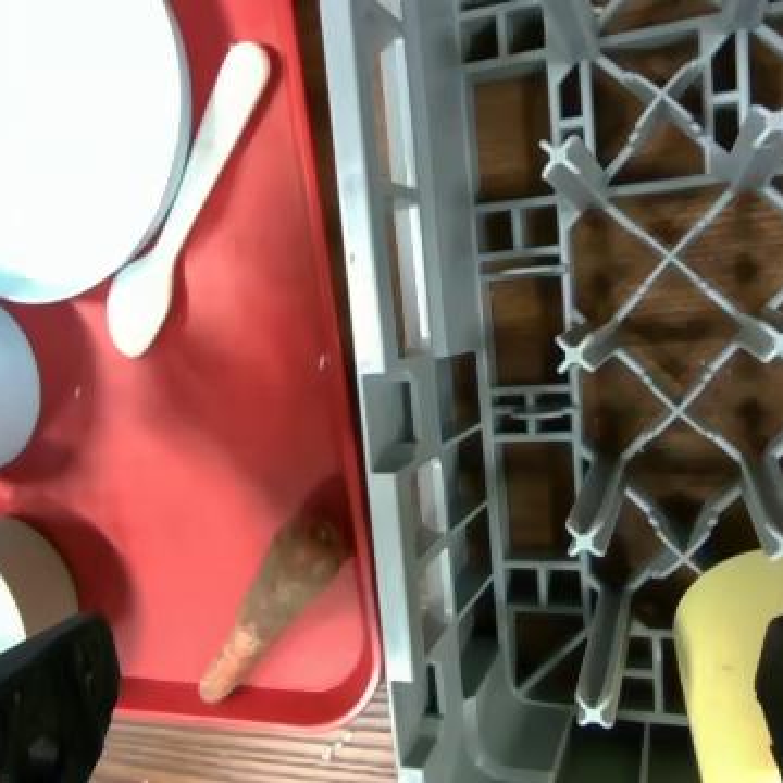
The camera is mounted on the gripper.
Are my jaws positioned on the right of the yellow cup at (760,599)? Yes or no?
=> No.
Quick question: does the dishwasher rack at (703,259) need to move left to line up with the motionless gripper? Yes or no?
=> Yes.
Image question: is the dishwasher rack at (703,259) up or down from the yellow cup at (760,599)?
=> up
Would the fingertips move past the dishwasher rack at (703,259) with the gripper advancing 0.4 m? Yes or no?
=> Yes.
